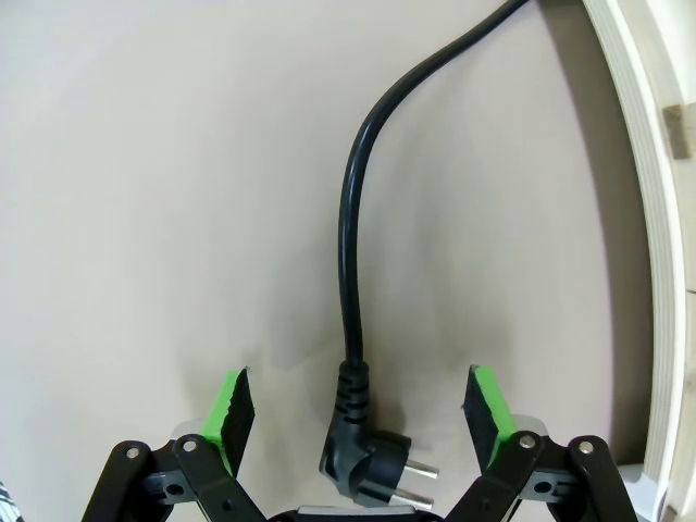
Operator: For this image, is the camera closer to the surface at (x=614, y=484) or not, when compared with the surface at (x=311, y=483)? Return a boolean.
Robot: True
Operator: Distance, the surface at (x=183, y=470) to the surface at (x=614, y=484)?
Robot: About 4.2 inches
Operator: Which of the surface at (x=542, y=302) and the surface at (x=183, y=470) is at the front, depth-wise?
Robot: The surface at (x=183, y=470)
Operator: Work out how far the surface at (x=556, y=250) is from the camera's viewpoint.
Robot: About 6.5 inches
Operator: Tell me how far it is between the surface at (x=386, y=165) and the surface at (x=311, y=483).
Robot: About 6.0 inches
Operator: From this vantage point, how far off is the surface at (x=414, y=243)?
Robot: About 6.4 inches
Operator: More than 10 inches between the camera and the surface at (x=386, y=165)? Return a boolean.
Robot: False
